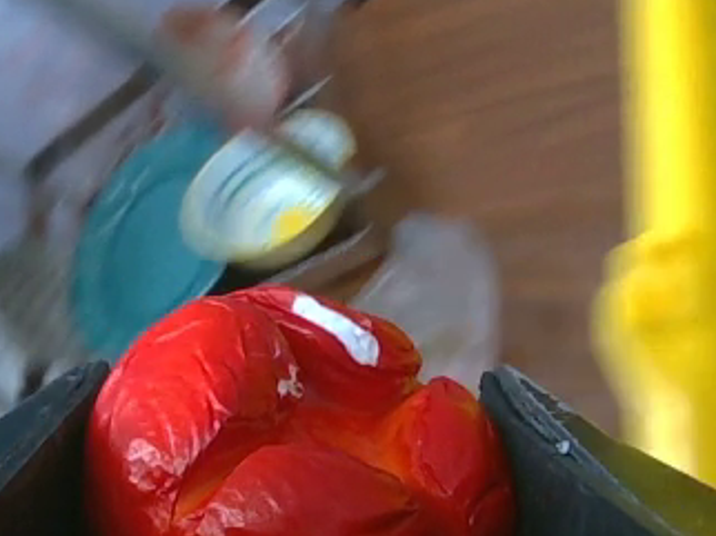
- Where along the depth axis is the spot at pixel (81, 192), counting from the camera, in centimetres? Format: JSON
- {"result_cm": 86.5}
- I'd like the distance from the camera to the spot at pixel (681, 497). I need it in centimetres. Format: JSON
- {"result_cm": 8.9}
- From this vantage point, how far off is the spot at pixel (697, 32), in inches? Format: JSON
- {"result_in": 9.5}
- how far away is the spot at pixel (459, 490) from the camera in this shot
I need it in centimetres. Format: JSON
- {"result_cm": 10.7}
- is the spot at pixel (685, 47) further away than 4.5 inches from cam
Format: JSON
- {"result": true}
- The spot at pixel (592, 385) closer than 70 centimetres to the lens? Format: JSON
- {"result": true}
